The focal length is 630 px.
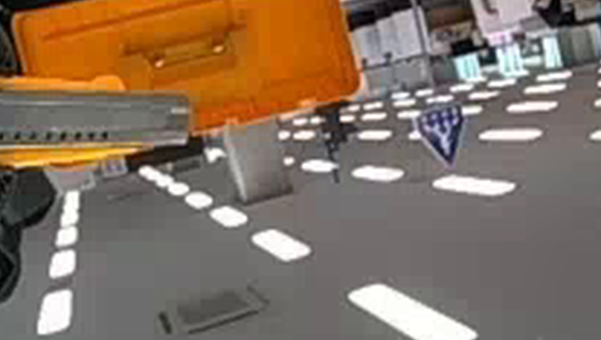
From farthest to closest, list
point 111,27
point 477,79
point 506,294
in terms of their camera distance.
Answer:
1. point 477,79
2. point 506,294
3. point 111,27

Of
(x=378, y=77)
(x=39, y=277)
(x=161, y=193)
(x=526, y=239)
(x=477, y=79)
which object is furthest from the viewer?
(x=477, y=79)

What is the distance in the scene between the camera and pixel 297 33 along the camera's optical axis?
739mm

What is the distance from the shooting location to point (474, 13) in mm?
10280

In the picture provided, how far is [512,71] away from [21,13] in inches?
445.62

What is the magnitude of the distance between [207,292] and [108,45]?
4.729 meters

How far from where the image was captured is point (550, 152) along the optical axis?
298.38 inches

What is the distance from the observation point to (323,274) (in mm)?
5204

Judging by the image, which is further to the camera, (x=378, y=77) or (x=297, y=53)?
(x=378, y=77)

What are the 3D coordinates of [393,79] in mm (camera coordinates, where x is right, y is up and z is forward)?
(1505, 1520, 10740)

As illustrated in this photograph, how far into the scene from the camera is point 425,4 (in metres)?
10.348

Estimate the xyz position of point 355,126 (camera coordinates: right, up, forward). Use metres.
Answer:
(0.842, 0.716, 10.309)

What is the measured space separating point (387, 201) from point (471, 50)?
5.105 meters

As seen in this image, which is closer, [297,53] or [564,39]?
[297,53]

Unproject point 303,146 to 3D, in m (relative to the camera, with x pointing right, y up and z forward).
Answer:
(0.009, 0.380, 10.047)

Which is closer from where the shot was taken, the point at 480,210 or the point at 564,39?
the point at 480,210

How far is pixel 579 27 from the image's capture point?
10.747 meters

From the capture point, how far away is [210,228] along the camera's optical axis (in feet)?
23.378

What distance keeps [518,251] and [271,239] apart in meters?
2.292

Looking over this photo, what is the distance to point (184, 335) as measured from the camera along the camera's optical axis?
4.487 m

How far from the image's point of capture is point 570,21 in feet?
35.273

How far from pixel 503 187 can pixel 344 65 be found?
612.3cm

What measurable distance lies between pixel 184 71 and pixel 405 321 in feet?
12.030
